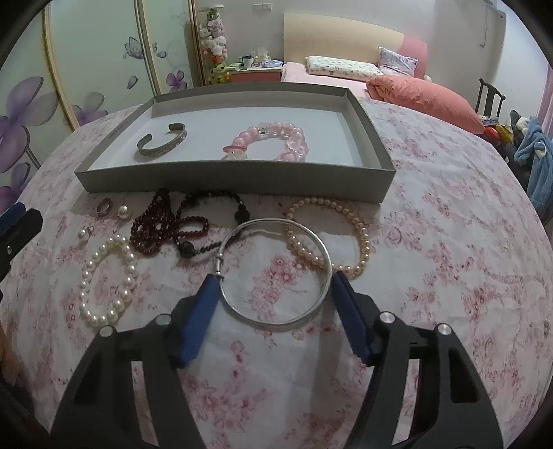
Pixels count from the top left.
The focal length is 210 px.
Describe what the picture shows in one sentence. A black gripper reaches toward a thin silver ring among bracelets and other small jewellery on a floral-patterned table, with a shallow grey and white tray behind them and a bedroom in the background.
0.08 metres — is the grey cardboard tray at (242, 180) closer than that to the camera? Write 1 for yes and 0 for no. 0
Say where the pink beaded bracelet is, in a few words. in the grey and white tray
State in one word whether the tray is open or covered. open
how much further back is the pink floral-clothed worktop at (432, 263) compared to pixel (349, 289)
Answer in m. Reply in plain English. Subtracting the depth of pixel (349, 289) from that of the pink floral-clothed worktop at (432, 263) gives 0.029 metres.
